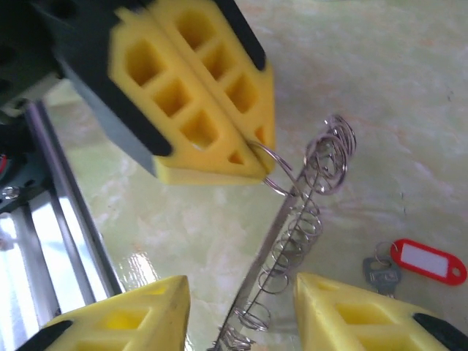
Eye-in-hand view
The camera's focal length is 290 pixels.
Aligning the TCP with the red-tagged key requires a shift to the right.
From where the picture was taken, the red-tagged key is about 199 mm away.
